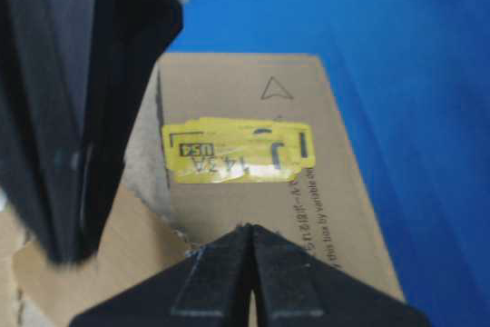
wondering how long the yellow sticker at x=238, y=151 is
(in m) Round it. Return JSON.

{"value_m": 0.06}

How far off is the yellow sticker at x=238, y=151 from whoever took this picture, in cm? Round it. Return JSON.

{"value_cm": 24}

